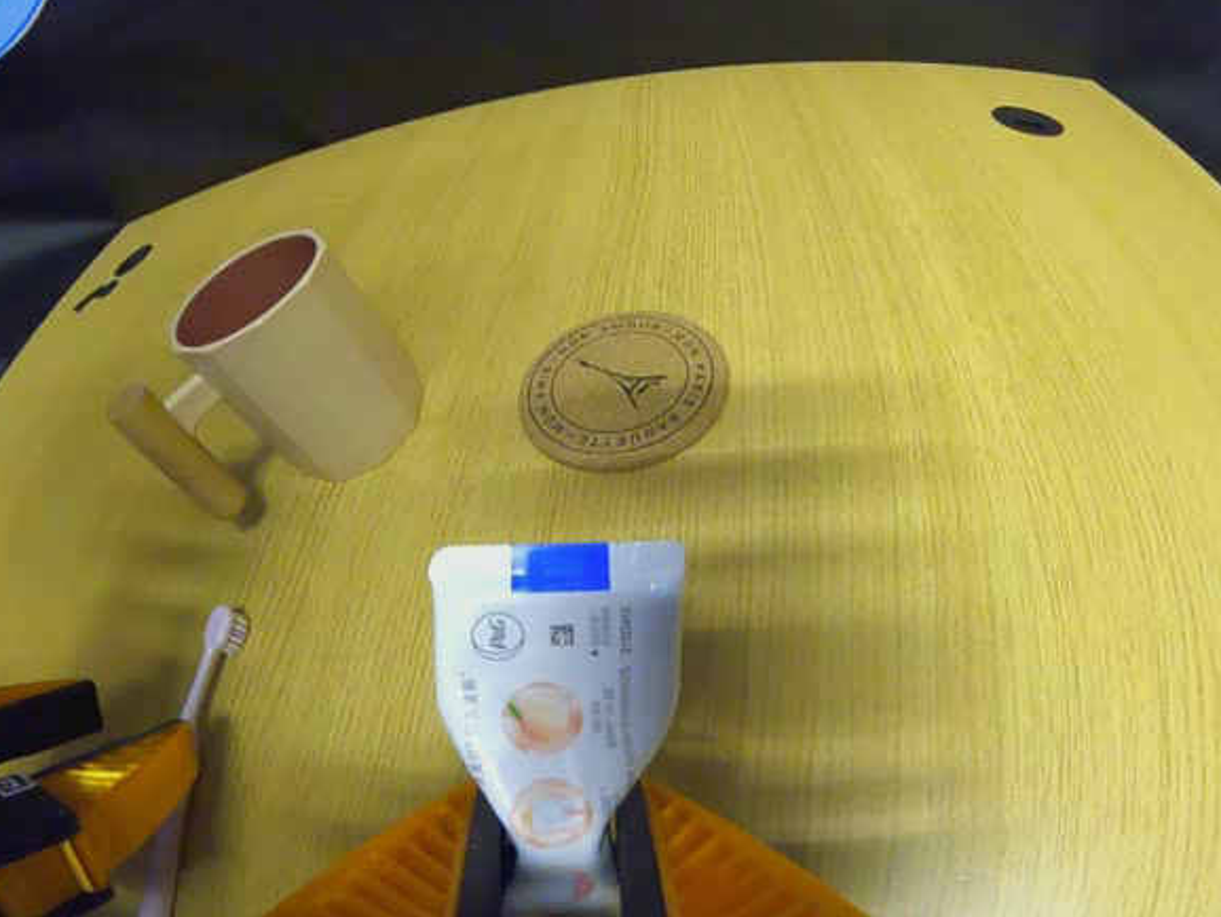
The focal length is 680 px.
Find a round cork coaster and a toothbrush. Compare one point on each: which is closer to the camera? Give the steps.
Round cork coaster: at (628, 377), depth ≈ 28.6 cm
Toothbrush: at (224, 630), depth ≈ 25.9 cm
Compare the depths: 25.9 < 28.6
Closer: toothbrush
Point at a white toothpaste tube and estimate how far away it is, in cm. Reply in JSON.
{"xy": [554, 609], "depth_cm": 12.6}
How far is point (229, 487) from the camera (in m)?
0.28
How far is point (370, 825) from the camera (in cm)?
20.7
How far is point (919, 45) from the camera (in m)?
0.37
